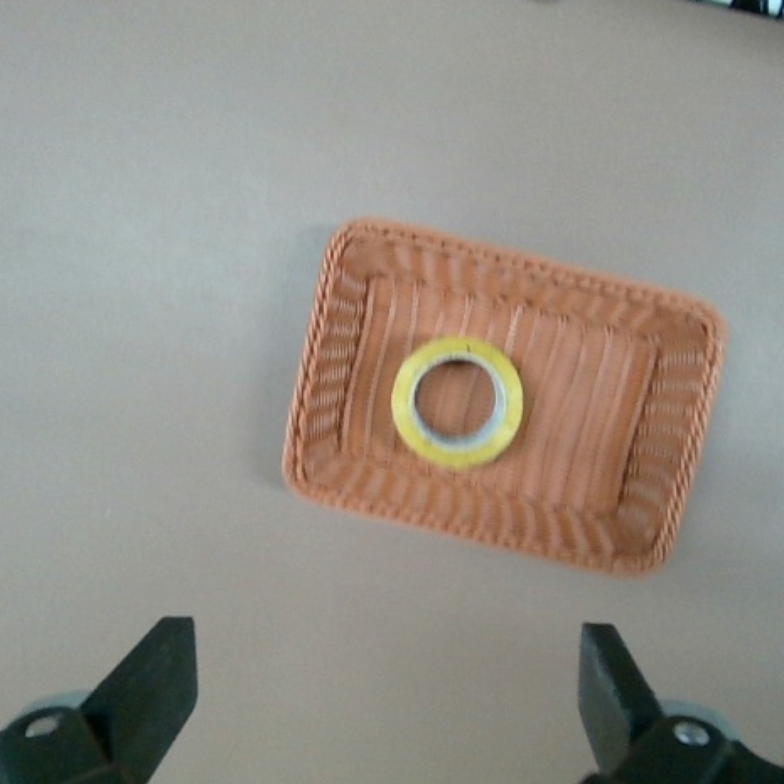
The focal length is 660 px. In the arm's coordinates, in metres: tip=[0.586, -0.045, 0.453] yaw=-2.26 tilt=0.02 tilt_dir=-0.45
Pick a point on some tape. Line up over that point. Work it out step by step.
Tape: pixel (479, 447)
Going straight down, the gripper lands at: (422, 448)
Gap right in the picture ≈ 0.053 m
Gap up in the picture ≈ 0.001 m
Picture right, in the arm's axes = (cos(yaw), sin(yaw)) = (cos(-2.26), sin(-2.26)) = (-0.636, -0.772)
Picture up, in the arm's axes = (-sin(yaw), cos(yaw)) = (0.772, -0.636)
Move = gap right · picture right + gap up · picture up = 0.053 · (-0.636, -0.772) + 0.001 · (0.772, -0.636) = (-0.033, -0.042) m
New position = tip + move = (0.586, -0.045) + (-0.033, -0.042) = (0.553, -0.087) m
Length of the move = √((-0.033)² + (-0.042)²) = 0.053 m
Lined up before moving (within 0.02 m)? 0.053 ≥ 0.02, so no
